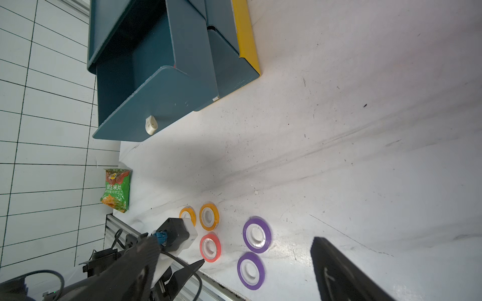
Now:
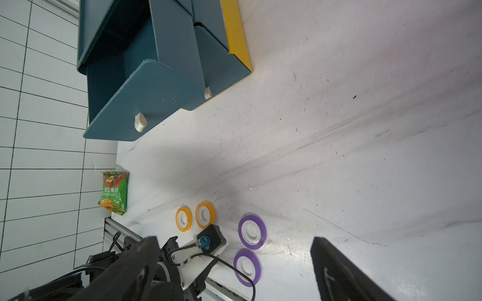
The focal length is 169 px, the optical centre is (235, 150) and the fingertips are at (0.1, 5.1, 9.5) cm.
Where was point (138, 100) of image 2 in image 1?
[151, 103]
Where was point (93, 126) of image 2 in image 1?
[103, 127]
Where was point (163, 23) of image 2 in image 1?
[180, 28]
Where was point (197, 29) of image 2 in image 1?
[211, 32]
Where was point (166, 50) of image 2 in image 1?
[183, 56]
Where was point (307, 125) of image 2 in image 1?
[315, 131]
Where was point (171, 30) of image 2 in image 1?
[187, 35]
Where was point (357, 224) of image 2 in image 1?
[363, 233]
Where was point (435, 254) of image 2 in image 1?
[442, 266]
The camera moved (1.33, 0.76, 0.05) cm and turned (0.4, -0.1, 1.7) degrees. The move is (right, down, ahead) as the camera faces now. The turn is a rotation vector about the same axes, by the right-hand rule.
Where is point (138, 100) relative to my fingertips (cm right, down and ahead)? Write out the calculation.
In image 1: (151, 103)
Lens distortion: small
With the camera's turn undone = (151, 103) rotated by (-0.4, 0.1, -1.7) degrees = (150, 107)
Disparity in x = 150 - 138 = 12 px
Pixels from centre = 150 - 235 = -85 px
Depth = (focal length * move right - pixels from centre * move ahead) / disparity = (169 * 1.33 - (-85) * 0.05) / 12 = (224.77 - (-4.25)) / 12 = 229.02 / 12 = 19.1 cm
Right of the camera: about -10.9 cm
Down from the camera: about -5.3 cm
Offset = (right, down, depth) - fingertips = (-10.9, -5.3, 19.1) - (0.1, 5.1, 9.5) = (-11.0, -10.4, 9.6) cm
Between the fingers? no
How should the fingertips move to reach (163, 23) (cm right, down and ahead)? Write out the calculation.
In image 1: (180, 28)
Lens distortion: small
With the camera's turn undone = (180, 28) rotated by (-0.4, 0.1, -1.7) degrees = (177, 32)
Disparity in x = 177 - 163 = 14 px
Pixels from centre = 177 - 235 = -58 px
Depth = (focal length * move right - pixels from centre * move ahead) / disparity = (169 * 1.33 - (-58) * 0.05) / 14 = (224.77 - (-2.9)) / 14 = 227.67 / 14 = 16.3 cm
Right of the camera: about -6.9 cm
Down from the camera: about -11.5 cm
Offset = (right, down, depth) - fingertips = (-6.9, -11.5, 16.3) - (0.1, 5.1, 9.5) = (-7.0, -16.6, 6.8) cm
Between the fingers? no
